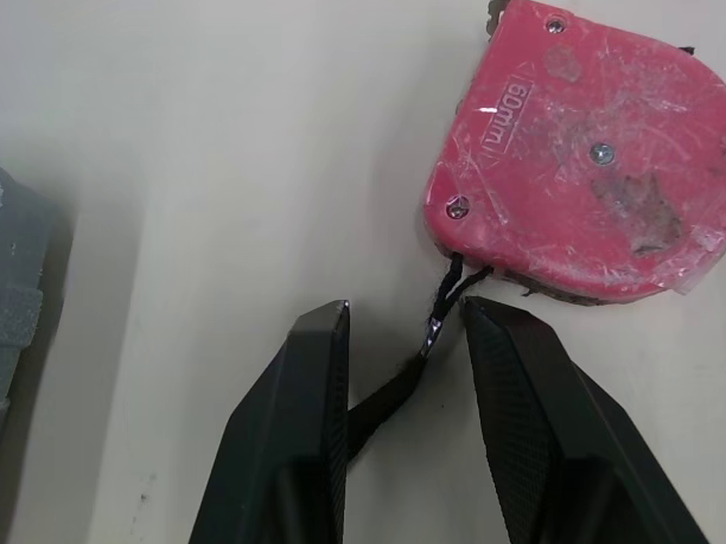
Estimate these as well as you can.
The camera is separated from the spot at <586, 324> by 10.5 cm.
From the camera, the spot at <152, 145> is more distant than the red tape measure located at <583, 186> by 2.9 cm.
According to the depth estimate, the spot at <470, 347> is 9.4 cm from the camera.
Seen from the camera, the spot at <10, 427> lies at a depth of 10.4 cm.
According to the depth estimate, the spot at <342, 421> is 7.8 cm from the camera.
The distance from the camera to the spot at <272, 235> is 11.5 cm.
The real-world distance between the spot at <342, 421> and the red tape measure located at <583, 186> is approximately 6.6 cm.
